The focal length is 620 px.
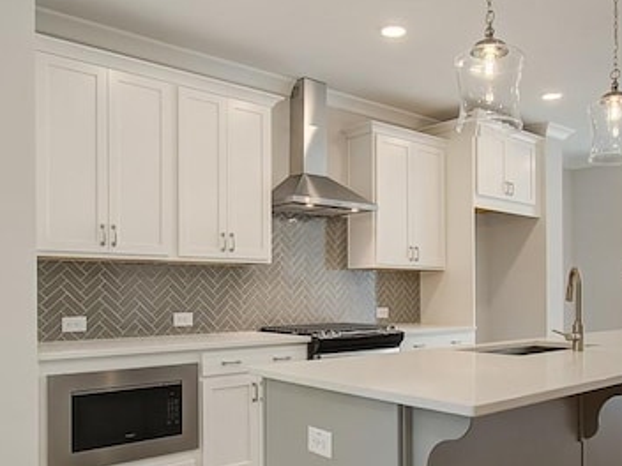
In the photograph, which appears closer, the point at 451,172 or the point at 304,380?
the point at 304,380

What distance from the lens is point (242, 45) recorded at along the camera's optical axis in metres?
4.01

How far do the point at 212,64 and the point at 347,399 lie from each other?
2953 mm

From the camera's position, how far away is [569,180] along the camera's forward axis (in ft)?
23.7

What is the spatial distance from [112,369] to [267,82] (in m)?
2.33

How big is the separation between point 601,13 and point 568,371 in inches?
91.9

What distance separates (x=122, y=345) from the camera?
3.31 meters

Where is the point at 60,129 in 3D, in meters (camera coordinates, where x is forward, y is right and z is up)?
(3.34, -1.25, 0.51)

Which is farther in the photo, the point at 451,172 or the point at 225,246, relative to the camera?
the point at 451,172

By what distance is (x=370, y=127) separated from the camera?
4760mm

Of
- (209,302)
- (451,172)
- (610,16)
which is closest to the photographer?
(610,16)

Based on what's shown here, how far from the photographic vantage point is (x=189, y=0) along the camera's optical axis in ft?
11.3

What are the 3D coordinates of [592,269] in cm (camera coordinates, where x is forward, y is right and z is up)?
(688, 325, -42)

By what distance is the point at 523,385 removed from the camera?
1.68 meters

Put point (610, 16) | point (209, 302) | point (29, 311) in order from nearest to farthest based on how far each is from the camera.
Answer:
point (29, 311) → point (610, 16) → point (209, 302)

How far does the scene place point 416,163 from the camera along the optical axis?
16.4 feet

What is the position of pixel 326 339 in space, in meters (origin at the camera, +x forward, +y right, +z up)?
(3.75, 0.10, -0.66)

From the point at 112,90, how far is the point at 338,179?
1908 millimetres

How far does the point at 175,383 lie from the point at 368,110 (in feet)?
9.24

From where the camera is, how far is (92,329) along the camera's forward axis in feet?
12.1

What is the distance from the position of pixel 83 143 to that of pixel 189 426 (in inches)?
62.6

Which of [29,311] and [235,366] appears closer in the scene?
[29,311]

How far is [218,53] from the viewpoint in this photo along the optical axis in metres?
4.17
